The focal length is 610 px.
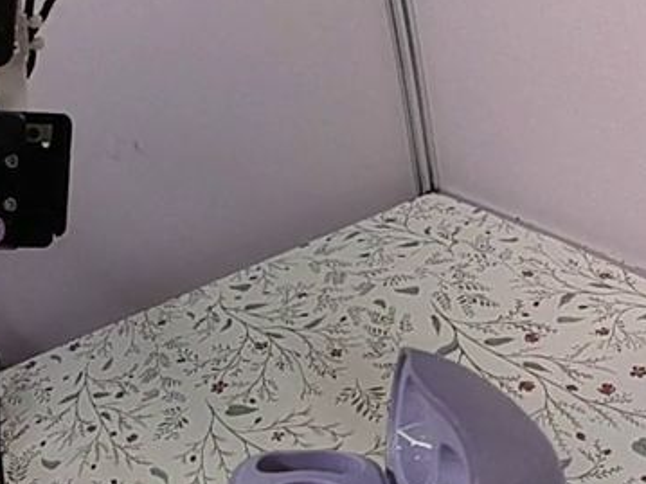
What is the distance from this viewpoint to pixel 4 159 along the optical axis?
24.1cm

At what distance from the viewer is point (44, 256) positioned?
2.551ft

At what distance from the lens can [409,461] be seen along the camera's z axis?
0.087 m

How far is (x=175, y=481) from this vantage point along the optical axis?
0.498m

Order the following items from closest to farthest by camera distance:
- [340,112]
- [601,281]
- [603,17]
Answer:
[603,17] → [601,281] → [340,112]

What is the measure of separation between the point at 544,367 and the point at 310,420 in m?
0.224

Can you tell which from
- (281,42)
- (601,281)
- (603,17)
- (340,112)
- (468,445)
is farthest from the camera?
(340,112)

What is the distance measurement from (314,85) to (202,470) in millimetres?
589

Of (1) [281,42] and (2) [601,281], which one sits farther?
(1) [281,42]

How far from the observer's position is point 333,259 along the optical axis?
826 mm

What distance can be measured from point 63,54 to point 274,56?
0.295 m

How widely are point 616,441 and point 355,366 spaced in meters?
0.266

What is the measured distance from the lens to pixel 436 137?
96.7 cm

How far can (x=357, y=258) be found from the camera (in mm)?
819

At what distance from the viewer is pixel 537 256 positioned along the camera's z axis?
0.729 metres

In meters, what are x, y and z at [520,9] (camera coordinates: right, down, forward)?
(0.248, -0.290, 0.704)

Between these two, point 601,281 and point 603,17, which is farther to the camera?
point 601,281

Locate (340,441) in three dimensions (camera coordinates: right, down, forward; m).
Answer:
(0.016, 0.172, 0.511)

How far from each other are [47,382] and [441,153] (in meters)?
0.675

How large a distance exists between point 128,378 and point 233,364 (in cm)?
12.4

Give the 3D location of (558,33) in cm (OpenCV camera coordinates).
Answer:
(28.0, -24.9, 66.5)

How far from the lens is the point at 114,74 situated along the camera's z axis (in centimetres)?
75.6

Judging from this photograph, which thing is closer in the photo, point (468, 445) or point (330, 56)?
point (468, 445)
